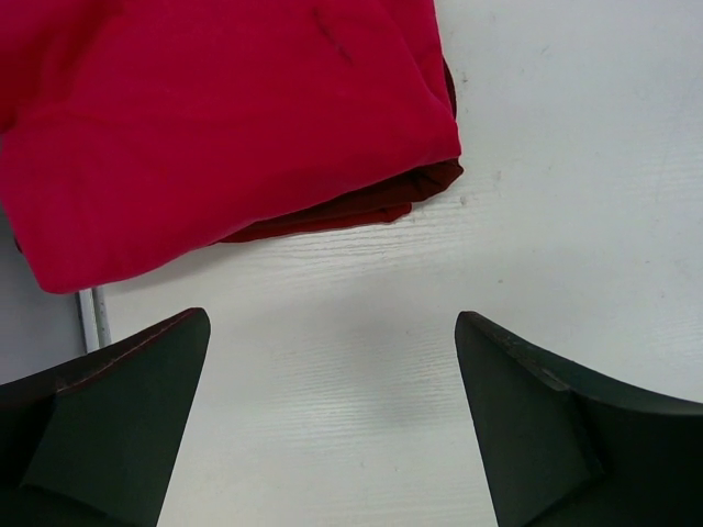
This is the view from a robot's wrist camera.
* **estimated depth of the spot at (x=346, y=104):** 0.223 m
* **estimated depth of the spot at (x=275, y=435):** 0.317 m
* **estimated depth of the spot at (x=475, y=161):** 0.302 m
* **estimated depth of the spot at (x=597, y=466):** 0.068 m
